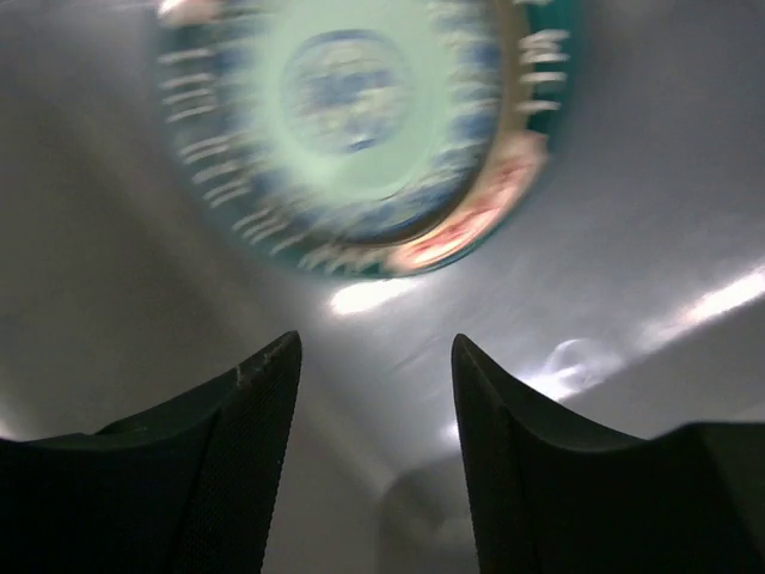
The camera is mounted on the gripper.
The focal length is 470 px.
Question: Is there a small teal patterned plate in this image? Yes or no?
Answer: Yes

